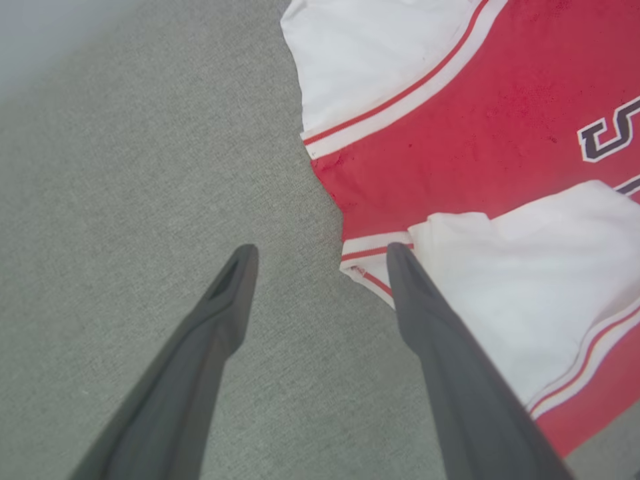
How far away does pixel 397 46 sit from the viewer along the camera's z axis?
8.19 inches

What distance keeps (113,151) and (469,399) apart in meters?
0.28

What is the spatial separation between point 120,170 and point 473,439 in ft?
0.89

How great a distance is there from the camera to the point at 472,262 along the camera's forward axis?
17.8cm

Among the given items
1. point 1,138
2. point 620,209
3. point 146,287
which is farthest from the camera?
point 1,138

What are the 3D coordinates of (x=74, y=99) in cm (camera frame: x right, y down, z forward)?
(-20.6, -11.8, 27.4)

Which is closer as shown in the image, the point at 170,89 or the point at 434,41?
the point at 434,41

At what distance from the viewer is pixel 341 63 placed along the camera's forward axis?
21.6cm

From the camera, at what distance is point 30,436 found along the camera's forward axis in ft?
0.74

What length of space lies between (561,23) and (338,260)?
0.22m

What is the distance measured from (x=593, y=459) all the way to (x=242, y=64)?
1.149 feet

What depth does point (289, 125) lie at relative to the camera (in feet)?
0.74

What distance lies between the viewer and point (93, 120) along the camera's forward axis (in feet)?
0.86

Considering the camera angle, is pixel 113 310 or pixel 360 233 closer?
pixel 360 233

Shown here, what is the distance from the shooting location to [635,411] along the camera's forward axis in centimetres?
18.0

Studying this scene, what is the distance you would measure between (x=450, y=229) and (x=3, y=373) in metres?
0.32

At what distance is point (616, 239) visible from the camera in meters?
0.17

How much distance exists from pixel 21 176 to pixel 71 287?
11.3 centimetres

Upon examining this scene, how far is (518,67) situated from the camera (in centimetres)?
20.2

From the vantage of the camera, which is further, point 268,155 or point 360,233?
point 268,155

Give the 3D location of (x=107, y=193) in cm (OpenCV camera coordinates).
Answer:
(-15.5, -3.5, 24.4)

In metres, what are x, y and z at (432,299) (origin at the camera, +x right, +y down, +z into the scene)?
(0.028, 0.015, 0.080)

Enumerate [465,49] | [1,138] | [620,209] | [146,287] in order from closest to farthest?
1. [620,209]
2. [465,49]
3. [146,287]
4. [1,138]
